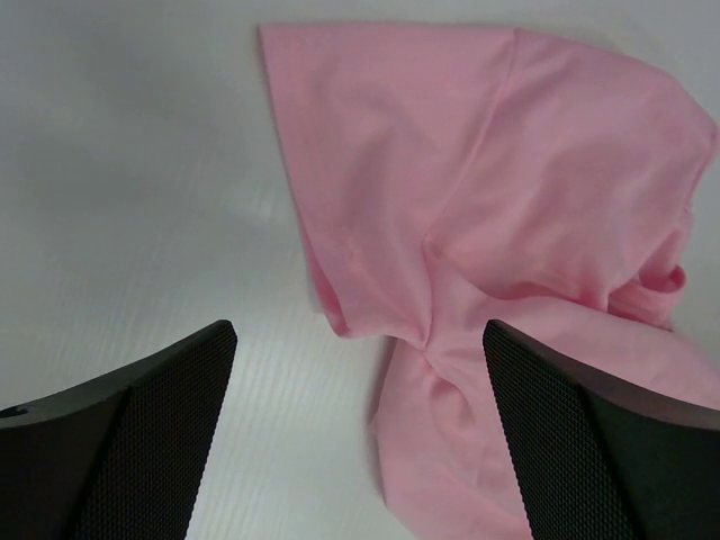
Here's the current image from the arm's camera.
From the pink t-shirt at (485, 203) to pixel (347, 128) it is 0.090 meters.
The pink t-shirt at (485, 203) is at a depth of 0.250 meters.
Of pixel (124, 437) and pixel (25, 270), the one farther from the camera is pixel (25, 270).
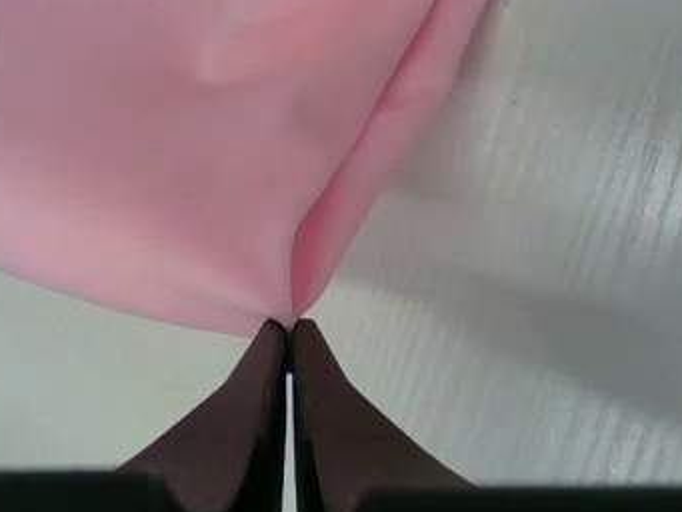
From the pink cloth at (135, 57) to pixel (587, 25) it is 0.126 meters.
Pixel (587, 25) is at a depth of 0.196 meters.
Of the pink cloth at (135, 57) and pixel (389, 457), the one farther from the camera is the pink cloth at (135, 57).
